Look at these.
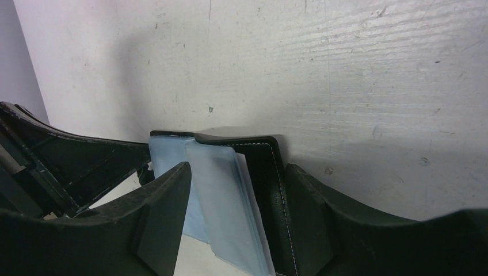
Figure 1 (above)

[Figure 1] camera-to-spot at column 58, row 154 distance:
19.9 cm
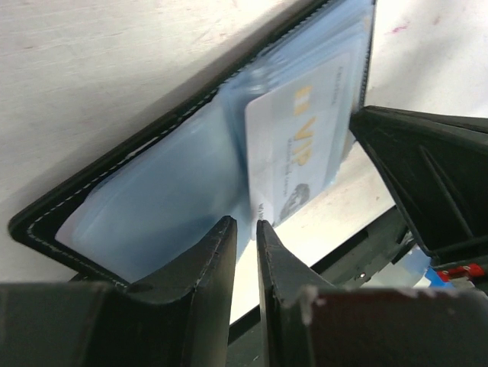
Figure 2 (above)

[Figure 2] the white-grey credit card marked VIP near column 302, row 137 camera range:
14.5 cm
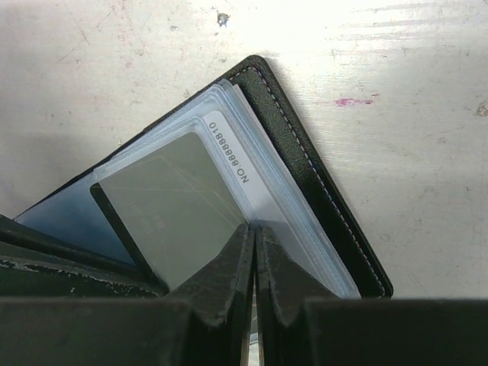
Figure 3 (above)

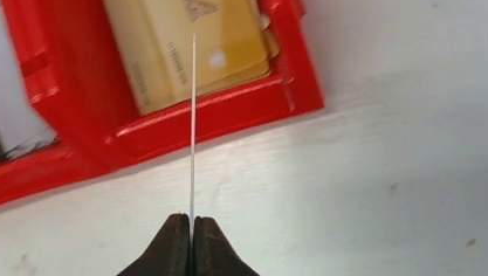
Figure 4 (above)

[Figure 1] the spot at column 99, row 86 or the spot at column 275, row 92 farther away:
the spot at column 99, row 86
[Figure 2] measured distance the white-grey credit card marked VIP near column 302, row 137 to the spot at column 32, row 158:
10.0 cm
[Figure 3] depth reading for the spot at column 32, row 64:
17.9 cm
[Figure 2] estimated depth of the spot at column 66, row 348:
3.0 cm
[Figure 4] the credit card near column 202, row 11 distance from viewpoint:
27.0 cm
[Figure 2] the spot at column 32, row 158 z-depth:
9.5 cm
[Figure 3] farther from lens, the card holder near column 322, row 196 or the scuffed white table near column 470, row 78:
the card holder
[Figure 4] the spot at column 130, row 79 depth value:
28.7 cm
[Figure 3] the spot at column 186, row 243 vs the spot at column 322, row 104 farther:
the spot at column 186, row 243
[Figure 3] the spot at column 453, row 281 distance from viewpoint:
13.9 cm
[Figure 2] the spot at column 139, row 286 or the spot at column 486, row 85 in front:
the spot at column 139, row 286
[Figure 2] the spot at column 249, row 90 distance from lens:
11.5 cm
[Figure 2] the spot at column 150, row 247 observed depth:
12.7 cm
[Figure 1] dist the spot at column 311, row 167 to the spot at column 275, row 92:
4.8 cm
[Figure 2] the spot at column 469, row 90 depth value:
30.4 cm
